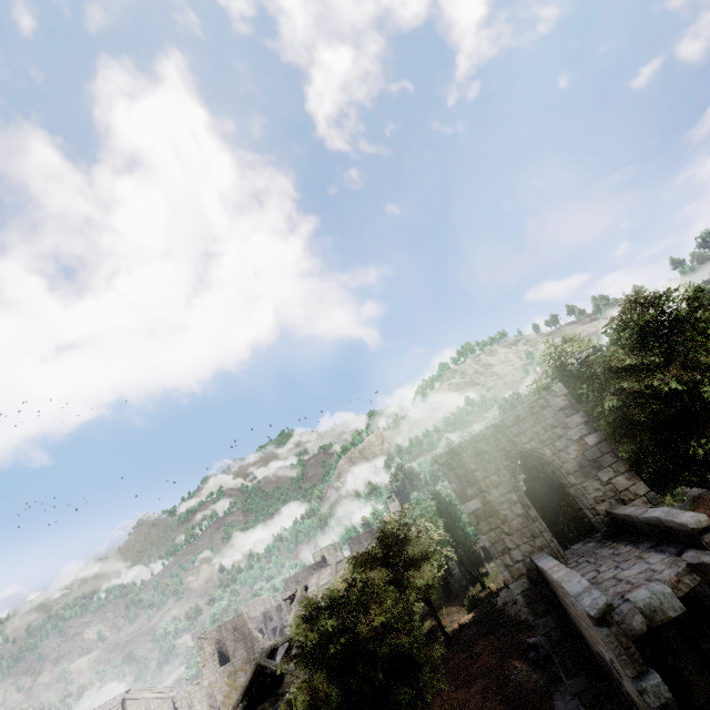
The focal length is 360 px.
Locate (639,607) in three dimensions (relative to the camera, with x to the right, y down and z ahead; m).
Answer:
(6.06, 5.38, 7.56)

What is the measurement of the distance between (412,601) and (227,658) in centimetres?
4978

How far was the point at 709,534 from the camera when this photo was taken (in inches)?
324

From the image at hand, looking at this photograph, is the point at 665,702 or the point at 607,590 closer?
the point at 665,702

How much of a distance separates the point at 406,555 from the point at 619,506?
43.3ft

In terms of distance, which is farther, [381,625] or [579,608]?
[381,625]

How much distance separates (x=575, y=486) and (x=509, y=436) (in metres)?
2.76

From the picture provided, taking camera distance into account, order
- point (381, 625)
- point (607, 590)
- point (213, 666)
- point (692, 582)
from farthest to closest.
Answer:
point (213, 666) → point (381, 625) → point (607, 590) → point (692, 582)

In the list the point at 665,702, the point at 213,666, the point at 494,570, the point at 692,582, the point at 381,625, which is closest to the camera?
the point at 665,702

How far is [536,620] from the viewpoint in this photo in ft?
39.9

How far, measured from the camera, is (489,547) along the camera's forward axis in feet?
43.5

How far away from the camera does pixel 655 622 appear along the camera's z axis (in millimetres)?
7398

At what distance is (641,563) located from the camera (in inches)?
367

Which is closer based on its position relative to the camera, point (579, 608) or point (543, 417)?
point (579, 608)

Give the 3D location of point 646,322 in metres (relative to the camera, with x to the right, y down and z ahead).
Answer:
(12.09, -1.36, 14.73)

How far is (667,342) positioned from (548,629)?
38.6ft

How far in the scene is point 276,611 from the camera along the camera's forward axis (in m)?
69.2

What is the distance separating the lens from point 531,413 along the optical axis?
14539 millimetres

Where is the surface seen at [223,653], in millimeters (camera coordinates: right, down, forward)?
(-17648, 40135, 47656)

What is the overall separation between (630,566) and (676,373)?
6.53 m

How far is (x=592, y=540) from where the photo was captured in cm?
1323

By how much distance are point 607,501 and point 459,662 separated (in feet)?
46.1

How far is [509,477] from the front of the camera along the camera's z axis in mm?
13914
